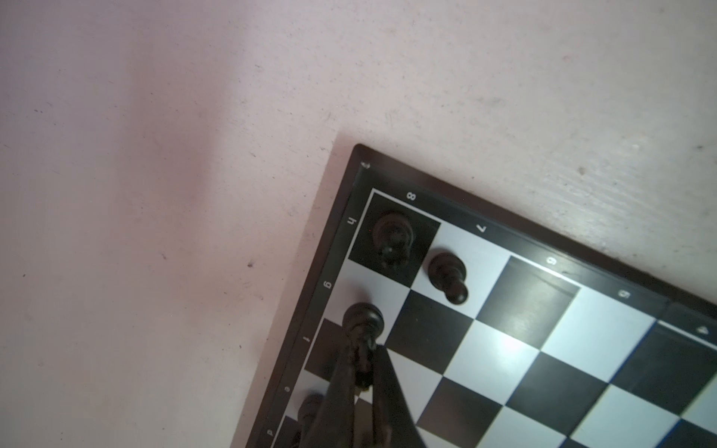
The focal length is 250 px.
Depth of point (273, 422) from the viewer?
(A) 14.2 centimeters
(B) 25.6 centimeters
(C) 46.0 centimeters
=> (A) 14.2 centimeters
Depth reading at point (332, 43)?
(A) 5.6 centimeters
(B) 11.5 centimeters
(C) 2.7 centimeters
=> (B) 11.5 centimeters
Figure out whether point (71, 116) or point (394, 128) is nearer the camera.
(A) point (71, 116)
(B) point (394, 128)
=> (B) point (394, 128)
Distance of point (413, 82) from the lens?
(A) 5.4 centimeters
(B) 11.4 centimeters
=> (B) 11.4 centimeters
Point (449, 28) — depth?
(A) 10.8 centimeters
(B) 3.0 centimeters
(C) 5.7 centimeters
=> (A) 10.8 centimeters
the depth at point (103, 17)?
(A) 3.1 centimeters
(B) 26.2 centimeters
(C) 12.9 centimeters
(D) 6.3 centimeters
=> (C) 12.9 centimeters
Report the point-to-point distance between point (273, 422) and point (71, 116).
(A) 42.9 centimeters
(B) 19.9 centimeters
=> (B) 19.9 centimeters
